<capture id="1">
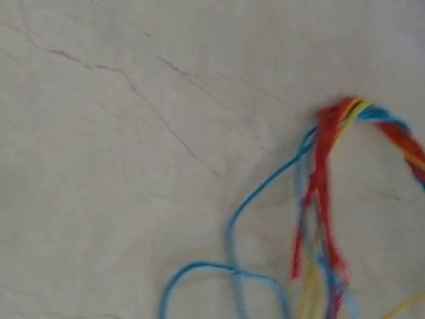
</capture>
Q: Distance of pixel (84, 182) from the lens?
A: Estimated at 7.7 inches.
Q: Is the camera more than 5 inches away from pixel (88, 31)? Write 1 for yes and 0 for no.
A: 1
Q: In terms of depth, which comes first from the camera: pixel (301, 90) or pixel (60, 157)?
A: Pixel (60, 157) is the nearer one.
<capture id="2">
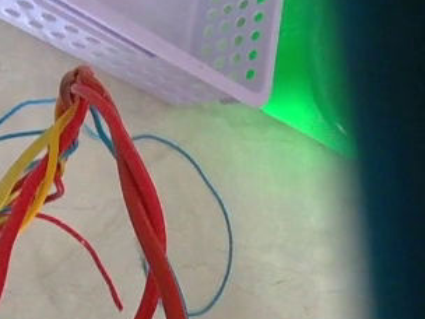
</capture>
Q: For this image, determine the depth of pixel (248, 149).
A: It's about 18.6 inches away.
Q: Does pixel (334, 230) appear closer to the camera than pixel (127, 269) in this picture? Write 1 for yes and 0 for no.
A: 0
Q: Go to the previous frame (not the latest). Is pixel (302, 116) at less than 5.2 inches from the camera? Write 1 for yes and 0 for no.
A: 0
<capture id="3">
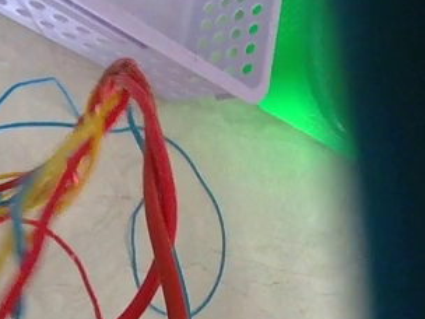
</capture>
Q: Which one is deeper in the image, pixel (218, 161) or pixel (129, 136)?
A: Pixel (218, 161) is further.
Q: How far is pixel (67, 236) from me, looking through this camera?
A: I'd estimate 13.0 inches.
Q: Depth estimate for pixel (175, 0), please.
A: 16.1 inches or so.
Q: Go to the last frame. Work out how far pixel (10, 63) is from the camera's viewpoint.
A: Approximately 12.2 inches.
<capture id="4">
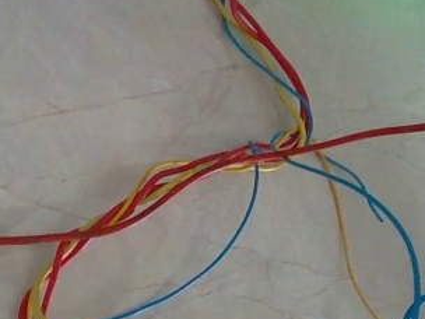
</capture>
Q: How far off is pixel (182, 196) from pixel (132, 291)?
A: My estimate is 2.0 inches.
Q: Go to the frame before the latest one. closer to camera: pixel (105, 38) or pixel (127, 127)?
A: Pixel (105, 38), it seems.
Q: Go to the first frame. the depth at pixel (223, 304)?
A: Roughly 9.2 inches from the viewpoint.
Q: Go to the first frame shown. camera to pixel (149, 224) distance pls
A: It's 8.3 inches away.
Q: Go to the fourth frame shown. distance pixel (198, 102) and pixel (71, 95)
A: approx 2.5 inches
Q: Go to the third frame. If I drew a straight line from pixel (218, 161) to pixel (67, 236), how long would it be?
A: approx 5.8 inches
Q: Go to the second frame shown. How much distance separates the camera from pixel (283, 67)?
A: The depth is 16.3 inches.
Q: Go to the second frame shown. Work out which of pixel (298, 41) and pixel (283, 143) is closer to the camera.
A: Closer: pixel (298, 41)
